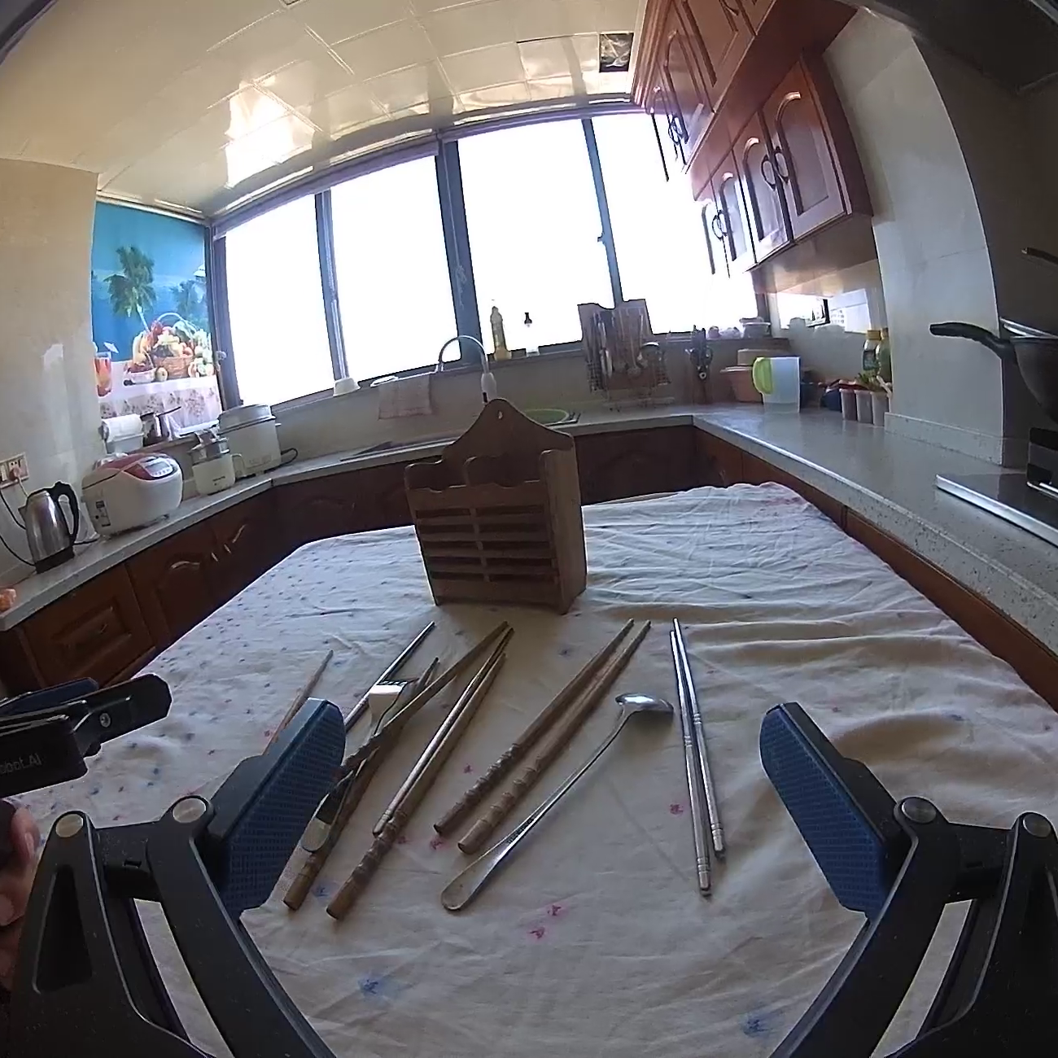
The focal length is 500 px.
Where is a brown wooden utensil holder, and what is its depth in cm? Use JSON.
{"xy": [496, 509], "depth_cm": 42.2}
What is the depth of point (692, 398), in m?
1.74
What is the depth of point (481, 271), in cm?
194.2
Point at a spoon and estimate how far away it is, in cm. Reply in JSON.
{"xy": [468, 883], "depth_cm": 18.5}
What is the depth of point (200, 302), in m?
1.84
